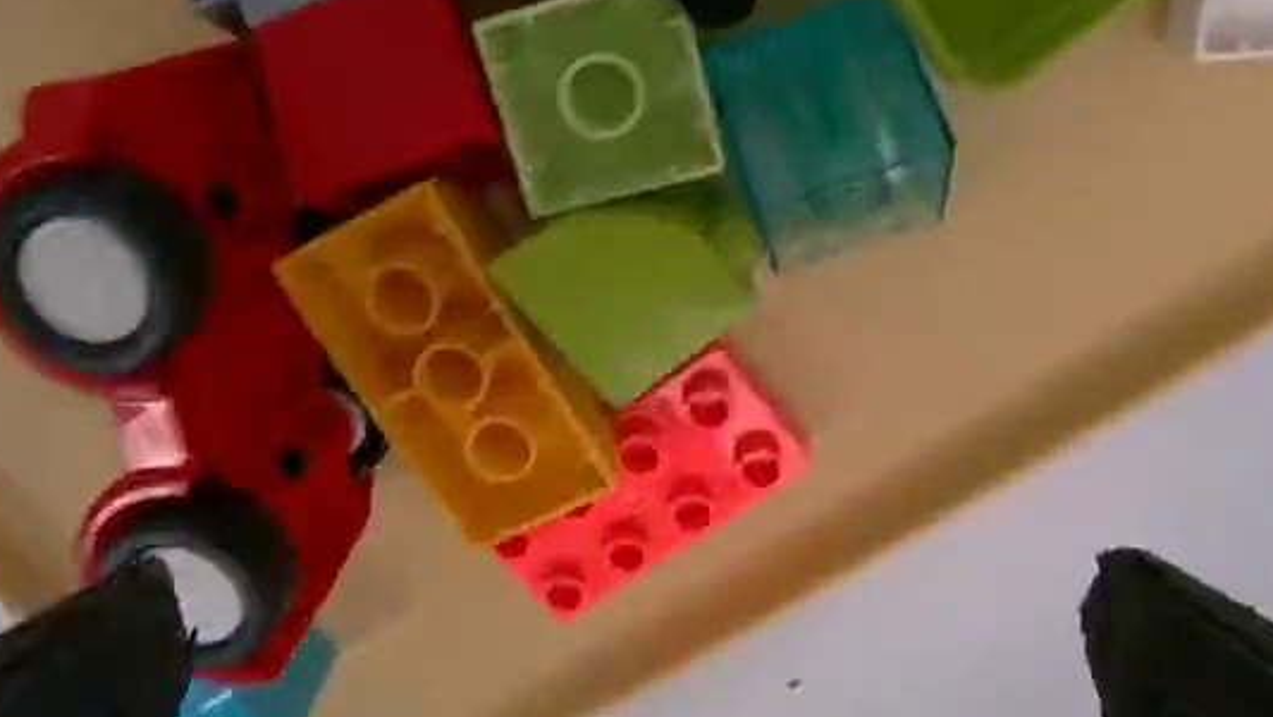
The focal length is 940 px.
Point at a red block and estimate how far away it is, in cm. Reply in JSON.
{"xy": [705, 448], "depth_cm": 18.0}
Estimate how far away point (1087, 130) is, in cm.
16.5
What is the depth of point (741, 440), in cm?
18.0
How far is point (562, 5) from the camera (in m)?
0.141
